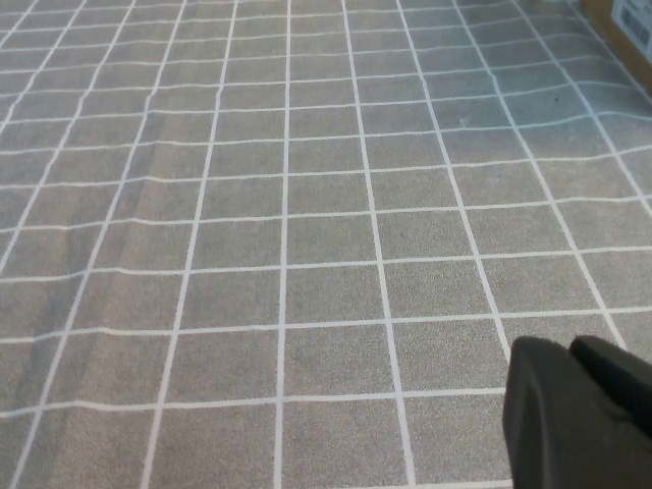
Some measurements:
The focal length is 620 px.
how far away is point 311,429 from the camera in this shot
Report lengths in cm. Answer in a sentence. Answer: The camera sees point 311,429 at a depth of 24.3 centimeters.
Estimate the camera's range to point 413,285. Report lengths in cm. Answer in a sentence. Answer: The camera is separated from point 413,285 by 29.7 centimeters.
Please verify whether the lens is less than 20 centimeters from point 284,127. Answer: no
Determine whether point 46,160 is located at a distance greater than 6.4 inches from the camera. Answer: yes
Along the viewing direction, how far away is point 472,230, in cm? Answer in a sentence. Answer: The camera sees point 472,230 at a depth of 32.4 centimeters.
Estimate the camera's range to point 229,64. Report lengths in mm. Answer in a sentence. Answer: The camera sees point 229,64 at a depth of 481 millimeters.
